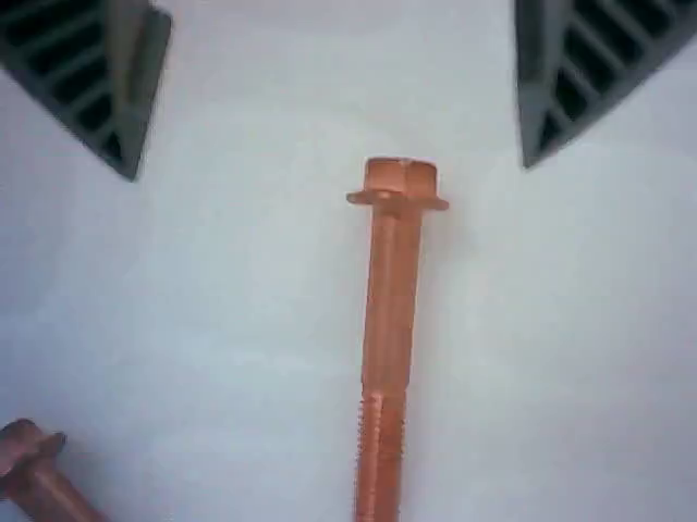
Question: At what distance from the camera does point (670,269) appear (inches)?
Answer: 9.7 inches

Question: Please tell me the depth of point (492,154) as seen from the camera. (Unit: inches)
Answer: 9.3 inches

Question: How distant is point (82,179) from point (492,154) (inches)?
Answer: 7.6 inches

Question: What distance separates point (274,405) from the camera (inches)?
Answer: 9.6 inches

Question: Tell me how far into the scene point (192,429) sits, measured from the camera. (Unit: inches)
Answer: 9.6 inches

